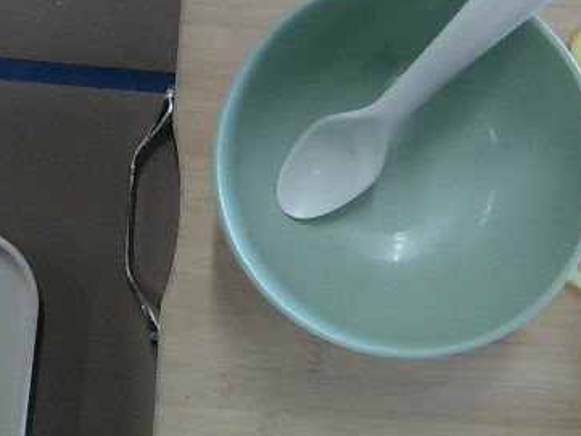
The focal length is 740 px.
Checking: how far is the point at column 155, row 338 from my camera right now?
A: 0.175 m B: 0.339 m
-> B
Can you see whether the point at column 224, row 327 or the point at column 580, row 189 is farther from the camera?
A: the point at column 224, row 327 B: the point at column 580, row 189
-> A
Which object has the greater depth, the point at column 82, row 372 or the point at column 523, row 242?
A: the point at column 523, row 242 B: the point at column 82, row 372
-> B
